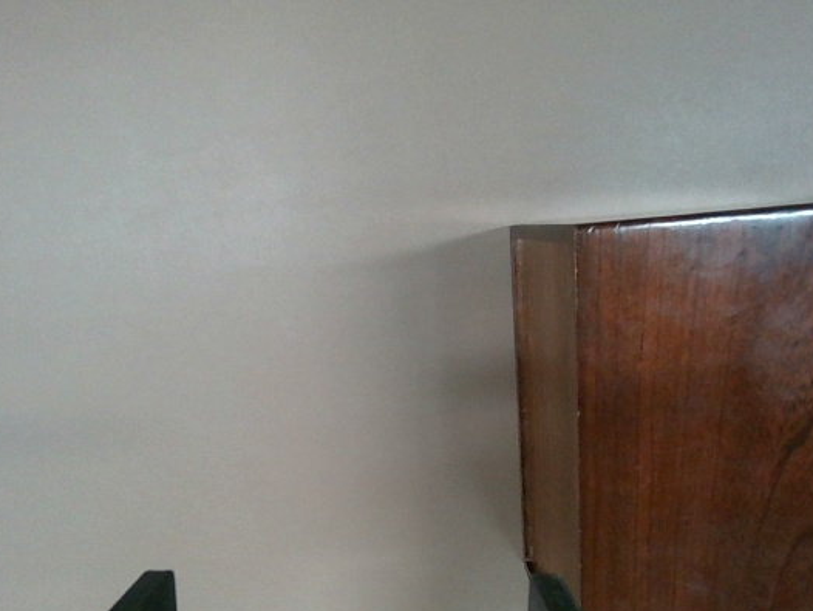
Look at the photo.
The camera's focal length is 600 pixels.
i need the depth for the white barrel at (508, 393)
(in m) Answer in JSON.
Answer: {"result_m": null}
